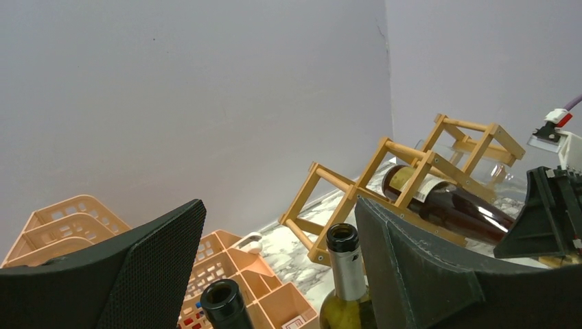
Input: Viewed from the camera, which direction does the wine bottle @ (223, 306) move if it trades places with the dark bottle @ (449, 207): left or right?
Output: right
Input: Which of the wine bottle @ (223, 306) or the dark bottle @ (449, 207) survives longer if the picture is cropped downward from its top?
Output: the wine bottle
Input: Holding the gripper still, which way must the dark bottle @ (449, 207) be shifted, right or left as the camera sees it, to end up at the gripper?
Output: left
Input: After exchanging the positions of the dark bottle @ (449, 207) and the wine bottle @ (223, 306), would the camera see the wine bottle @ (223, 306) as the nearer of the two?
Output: no
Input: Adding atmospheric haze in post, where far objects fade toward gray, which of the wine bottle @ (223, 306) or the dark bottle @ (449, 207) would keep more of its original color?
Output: the wine bottle
